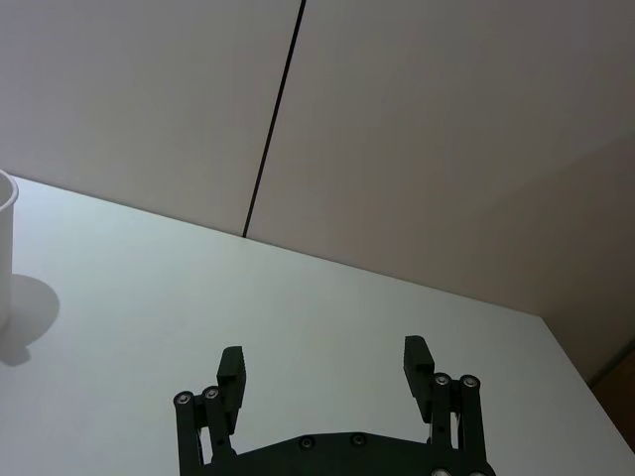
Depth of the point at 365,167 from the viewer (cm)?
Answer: 42.7 centimeters
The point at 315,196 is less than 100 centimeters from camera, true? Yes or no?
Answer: yes
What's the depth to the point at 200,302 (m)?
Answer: 0.369 meters
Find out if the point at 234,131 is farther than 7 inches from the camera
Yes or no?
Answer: yes
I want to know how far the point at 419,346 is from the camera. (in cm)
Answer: 16.0 centimeters
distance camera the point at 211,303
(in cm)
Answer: 37.2 centimeters
